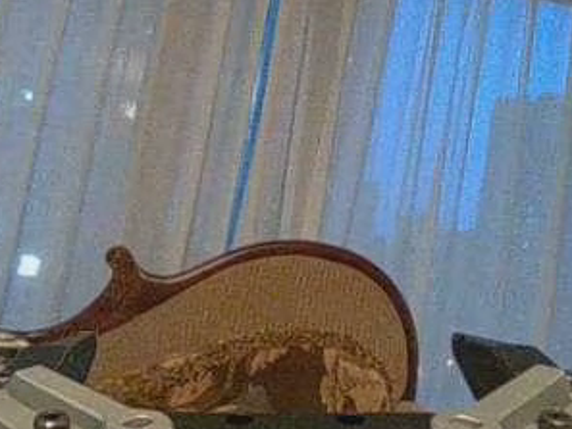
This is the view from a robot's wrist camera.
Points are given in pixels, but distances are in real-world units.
- pixel [210, 245] ↔ pixel [480, 49] distance: 1.2 m
- sensor-to-pixel [497, 226] distance: 2.8 m
- pixel [480, 49] depth from viewpoint: 2.8 m
